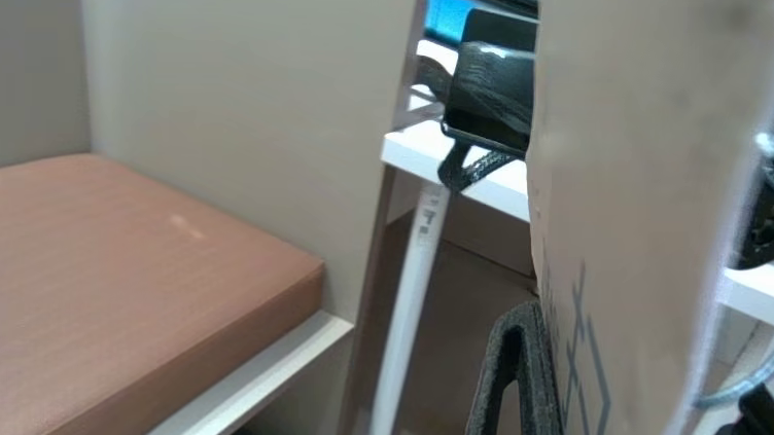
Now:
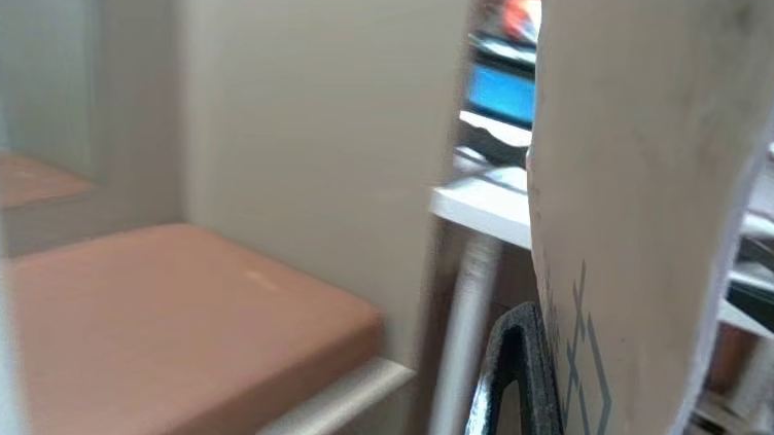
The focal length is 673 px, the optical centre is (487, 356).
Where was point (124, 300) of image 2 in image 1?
[24, 251]
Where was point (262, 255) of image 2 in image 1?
[188, 194]
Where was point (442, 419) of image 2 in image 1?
[389, 371]
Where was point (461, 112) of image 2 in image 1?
[416, 48]
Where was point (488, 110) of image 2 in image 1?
[441, 34]
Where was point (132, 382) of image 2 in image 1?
[37, 354]
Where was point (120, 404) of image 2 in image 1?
[24, 383]
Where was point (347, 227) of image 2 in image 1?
[284, 168]
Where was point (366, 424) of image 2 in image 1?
[308, 379]
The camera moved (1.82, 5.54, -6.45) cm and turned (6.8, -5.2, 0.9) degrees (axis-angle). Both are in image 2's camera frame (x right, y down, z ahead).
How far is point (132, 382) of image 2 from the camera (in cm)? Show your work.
Match in image 1: (37, 354)
Lens distortion: small
Without the rotation = (37, 354) rotated by (-6.8, 5.2, -0.9) degrees = (118, 439)
Disparity in y = 439 - 382 = 57 px
Pixels from centre = 439 - 356 = 83 px
Depth = (focal length · move down - pixels from centre · move ahead) / disparity = (673 · 5.54 - 83 · (-6.45)) / 57 = (3728.42 - (-535.35)) / 57 = 4263.77 / 57 = 74.8 cm
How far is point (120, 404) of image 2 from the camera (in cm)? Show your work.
Match in image 1: (24, 383)
Lens distortion: small
Without the rotation = (24, 383) rotated by (-6.8, 5.2, -0.9) degrees = (105, 467)
Disparity in y = 467 - 404 = 63 px
Pixels from centre = 467 - 356 = 111 px
Depth = (focal length · move down - pixels from centre · move ahead) / disparity = (673 · 5.54 - 111 · (-6.45)) / 63 = (3728.42 - (-715.95)) / 63 = 4444.37 / 63 = 70.5 cm
